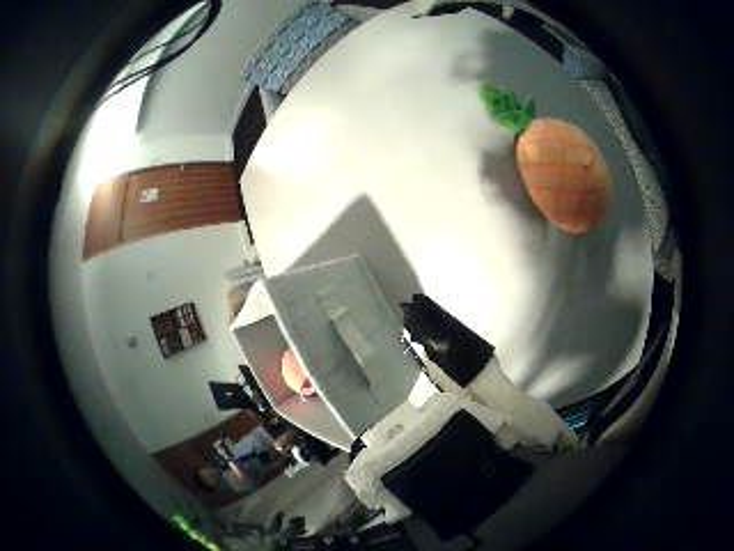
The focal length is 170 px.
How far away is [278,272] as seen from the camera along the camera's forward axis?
0.433 metres

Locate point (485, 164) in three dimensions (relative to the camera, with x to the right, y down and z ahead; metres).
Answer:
(0.132, -0.117, 0.145)

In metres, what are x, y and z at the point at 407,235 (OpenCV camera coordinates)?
(0.056, -0.047, 0.220)

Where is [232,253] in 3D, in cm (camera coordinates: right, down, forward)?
(-194.6, -25.5, 216.3)

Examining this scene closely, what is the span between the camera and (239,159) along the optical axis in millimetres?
2241

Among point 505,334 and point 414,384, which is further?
point 414,384

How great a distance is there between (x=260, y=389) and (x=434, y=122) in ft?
4.996

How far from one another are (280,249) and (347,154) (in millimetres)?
275

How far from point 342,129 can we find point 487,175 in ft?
0.741

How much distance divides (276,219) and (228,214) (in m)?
2.763

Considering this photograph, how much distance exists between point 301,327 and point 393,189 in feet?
0.647

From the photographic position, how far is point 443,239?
19.4 centimetres

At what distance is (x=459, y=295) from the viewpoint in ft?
0.646

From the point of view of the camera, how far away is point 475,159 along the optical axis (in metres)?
0.149

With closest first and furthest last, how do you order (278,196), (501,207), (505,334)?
(501,207) < (505,334) < (278,196)

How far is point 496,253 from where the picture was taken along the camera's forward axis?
0.533 feet

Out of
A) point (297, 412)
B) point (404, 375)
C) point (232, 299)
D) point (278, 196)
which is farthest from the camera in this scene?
point (232, 299)

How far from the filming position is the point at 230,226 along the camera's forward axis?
221.3 cm

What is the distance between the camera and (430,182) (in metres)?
0.186

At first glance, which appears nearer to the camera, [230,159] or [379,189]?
[379,189]

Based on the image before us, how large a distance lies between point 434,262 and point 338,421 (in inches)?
10.82

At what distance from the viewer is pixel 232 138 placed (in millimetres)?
2326

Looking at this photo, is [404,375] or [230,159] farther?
[230,159]
